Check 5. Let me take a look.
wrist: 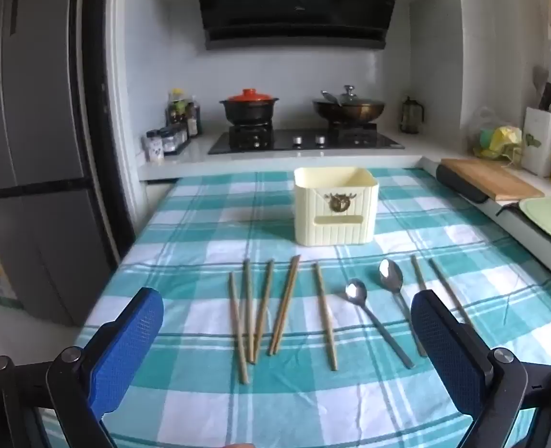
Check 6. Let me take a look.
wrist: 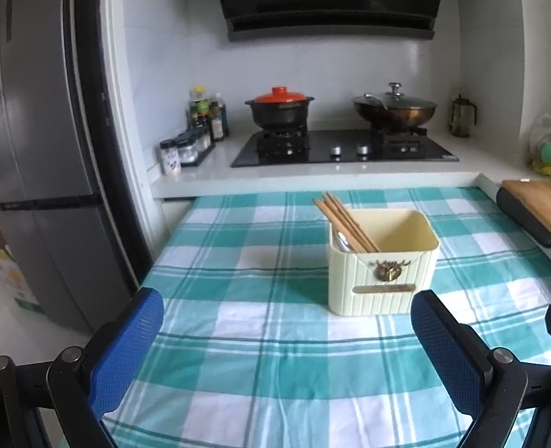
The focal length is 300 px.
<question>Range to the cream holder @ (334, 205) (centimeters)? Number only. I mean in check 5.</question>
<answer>55</answer>
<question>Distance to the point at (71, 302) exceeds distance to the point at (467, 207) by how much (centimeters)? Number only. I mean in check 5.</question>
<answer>47</answer>
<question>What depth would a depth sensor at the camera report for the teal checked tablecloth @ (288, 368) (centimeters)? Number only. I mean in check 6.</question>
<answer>37</answer>
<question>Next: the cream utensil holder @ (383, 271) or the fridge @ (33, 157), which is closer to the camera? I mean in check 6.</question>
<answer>cream utensil holder</answer>
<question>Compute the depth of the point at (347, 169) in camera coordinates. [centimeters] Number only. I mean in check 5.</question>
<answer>64</answer>
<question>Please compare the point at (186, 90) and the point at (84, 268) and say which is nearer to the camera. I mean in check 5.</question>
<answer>point at (84, 268)</answer>
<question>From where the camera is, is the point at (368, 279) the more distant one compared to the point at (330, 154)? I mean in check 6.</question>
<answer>No</answer>
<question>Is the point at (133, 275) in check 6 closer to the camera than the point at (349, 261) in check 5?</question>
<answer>No</answer>
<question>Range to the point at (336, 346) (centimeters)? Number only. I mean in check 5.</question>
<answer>36</answer>
